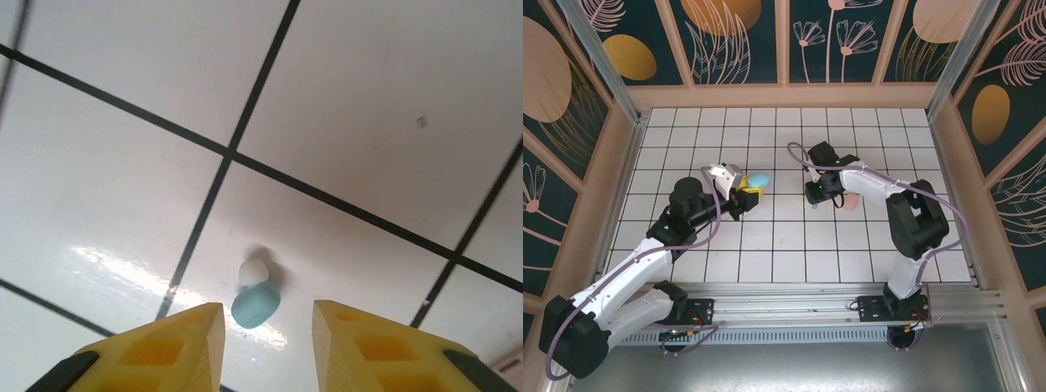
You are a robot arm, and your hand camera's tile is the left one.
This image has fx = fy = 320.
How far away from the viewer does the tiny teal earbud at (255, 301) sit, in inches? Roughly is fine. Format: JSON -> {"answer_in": 5}
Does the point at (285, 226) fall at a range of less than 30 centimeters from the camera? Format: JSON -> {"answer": true}
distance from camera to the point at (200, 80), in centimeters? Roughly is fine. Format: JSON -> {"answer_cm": 13}
